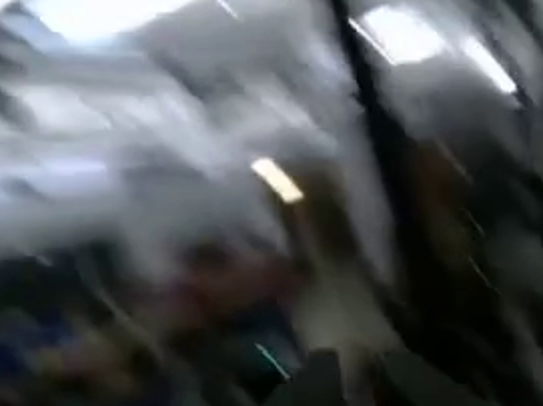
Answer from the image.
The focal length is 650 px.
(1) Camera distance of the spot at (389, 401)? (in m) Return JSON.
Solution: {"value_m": 0.09}
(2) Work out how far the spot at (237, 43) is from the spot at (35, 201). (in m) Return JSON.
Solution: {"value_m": 0.68}
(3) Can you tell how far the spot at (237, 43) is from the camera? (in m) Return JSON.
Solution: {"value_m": 1.72}
